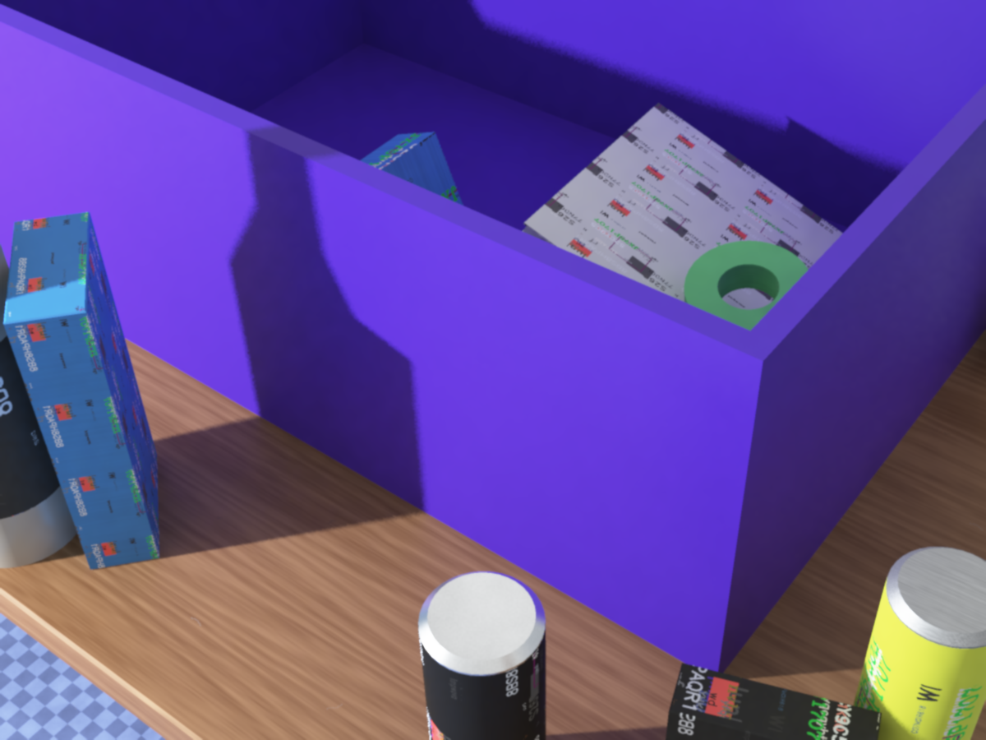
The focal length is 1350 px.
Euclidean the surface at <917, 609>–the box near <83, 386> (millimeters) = 404
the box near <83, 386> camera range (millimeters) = 670
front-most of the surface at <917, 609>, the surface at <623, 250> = surface at <917, 609>
